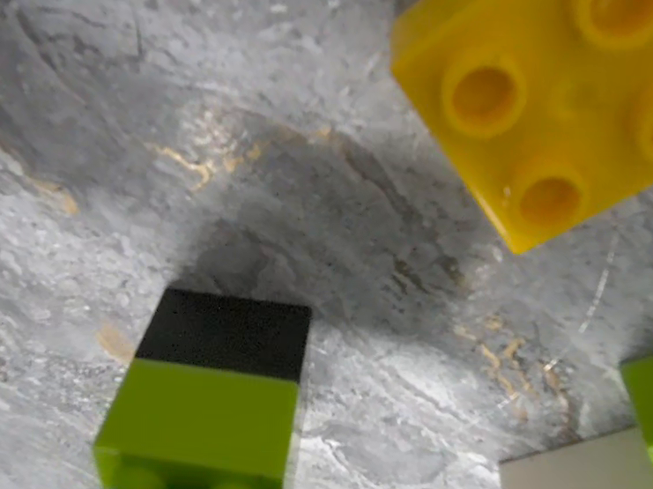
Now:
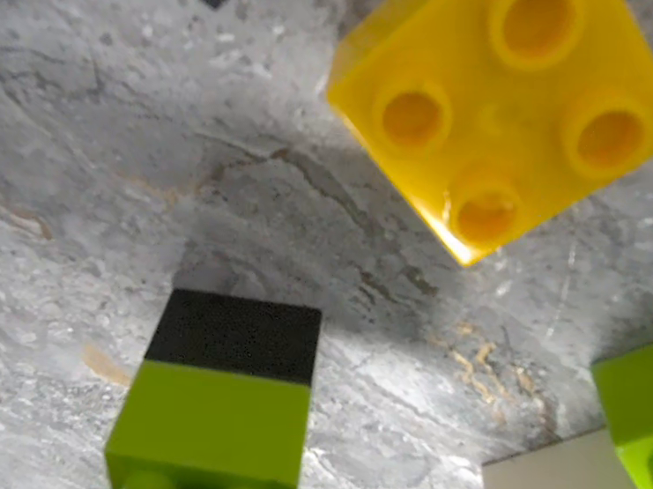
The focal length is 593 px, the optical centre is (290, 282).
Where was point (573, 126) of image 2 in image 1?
[650, 111]
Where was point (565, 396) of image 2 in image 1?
[590, 395]
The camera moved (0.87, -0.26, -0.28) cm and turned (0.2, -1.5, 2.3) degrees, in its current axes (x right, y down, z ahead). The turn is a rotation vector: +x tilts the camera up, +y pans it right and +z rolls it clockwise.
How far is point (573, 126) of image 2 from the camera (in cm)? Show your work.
Same point in image 1: (650, 111)
Lens distortion: small, but non-square pixels can throw off triangulation
Depth: about 7.0 cm
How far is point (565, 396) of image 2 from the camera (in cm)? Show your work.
Same point in image 1: (590, 395)
Lens distortion: small, but non-square pixels can throw off triangulation
Depth: about 12.4 cm
